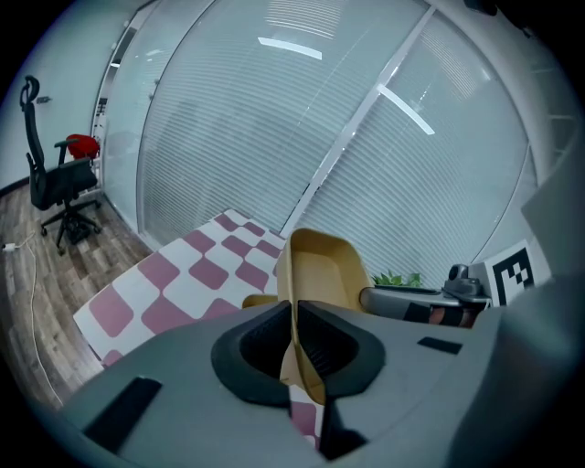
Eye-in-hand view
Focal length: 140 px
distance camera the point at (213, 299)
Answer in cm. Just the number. 24.4
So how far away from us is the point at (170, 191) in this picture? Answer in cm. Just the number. 60.8
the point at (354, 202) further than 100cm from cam No.
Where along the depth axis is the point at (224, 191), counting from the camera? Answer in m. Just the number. 0.568
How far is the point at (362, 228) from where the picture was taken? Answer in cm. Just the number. 55.1
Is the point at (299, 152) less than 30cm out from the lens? No.
